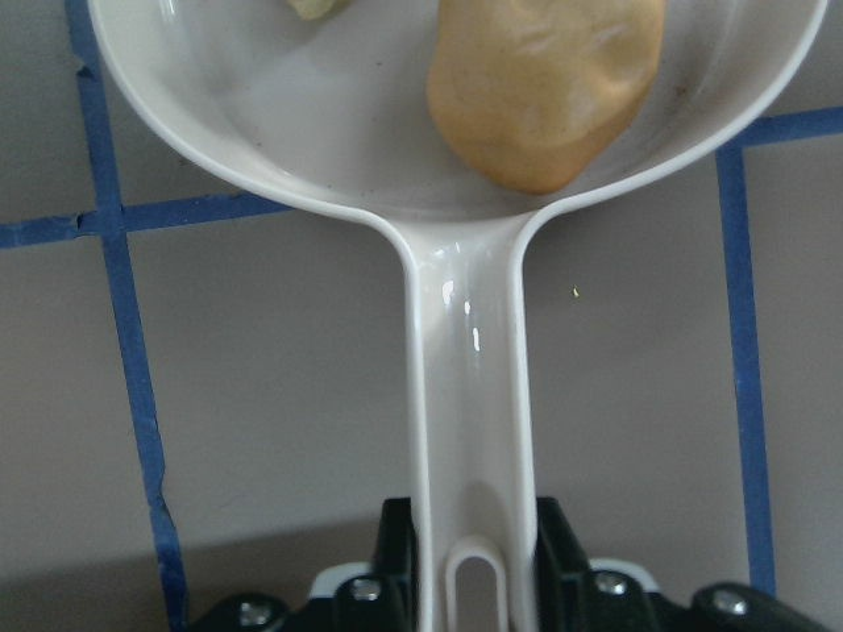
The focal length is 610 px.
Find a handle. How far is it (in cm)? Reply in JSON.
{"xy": [469, 394], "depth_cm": 14.5}
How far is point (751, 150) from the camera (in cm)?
23.2
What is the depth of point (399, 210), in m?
0.20
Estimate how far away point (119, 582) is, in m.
0.25
